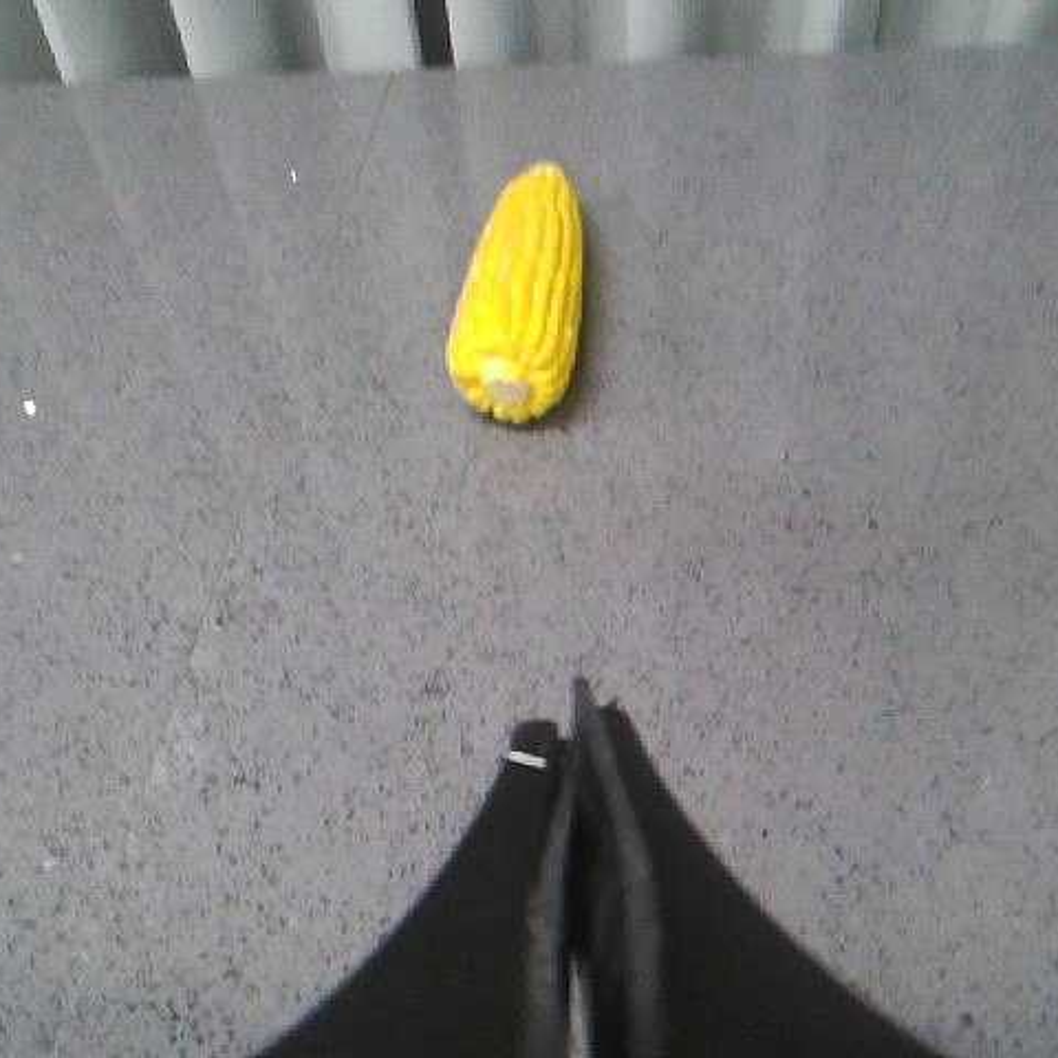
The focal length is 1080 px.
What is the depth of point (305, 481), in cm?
42.8
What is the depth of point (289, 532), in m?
0.409
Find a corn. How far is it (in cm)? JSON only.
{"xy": [512, 342], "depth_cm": 41.9}
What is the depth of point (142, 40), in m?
0.720
